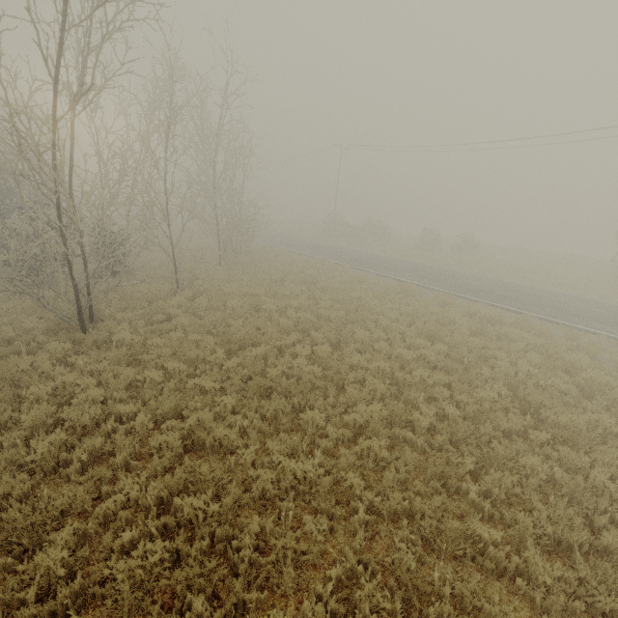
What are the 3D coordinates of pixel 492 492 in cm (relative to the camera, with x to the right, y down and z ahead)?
(323, 323, 542)

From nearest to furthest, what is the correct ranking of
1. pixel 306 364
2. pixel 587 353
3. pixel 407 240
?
pixel 306 364
pixel 587 353
pixel 407 240

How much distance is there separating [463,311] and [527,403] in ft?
25.1

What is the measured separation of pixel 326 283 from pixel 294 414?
11.8 metres

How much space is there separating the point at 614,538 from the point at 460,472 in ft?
7.01

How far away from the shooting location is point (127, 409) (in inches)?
266

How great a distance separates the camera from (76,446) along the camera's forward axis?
5773 millimetres

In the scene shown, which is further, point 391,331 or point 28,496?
point 391,331

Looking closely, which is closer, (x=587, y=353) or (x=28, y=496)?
(x=28, y=496)

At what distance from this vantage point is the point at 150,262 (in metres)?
21.0

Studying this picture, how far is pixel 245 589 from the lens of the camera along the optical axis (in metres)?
3.99

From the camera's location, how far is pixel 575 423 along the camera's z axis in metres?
6.97

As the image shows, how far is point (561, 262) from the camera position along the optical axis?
31.1m

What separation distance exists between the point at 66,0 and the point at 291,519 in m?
11.1

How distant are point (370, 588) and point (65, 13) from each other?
11.8 meters

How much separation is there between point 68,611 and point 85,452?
284cm

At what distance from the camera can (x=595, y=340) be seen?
467 inches

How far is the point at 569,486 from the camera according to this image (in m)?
5.55

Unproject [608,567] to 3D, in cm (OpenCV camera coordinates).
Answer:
(398, 343, 411)

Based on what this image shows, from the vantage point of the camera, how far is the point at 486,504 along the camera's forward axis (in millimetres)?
5133

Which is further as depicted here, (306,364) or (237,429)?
(306,364)

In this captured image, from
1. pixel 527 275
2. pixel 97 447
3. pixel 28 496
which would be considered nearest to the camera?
pixel 28 496
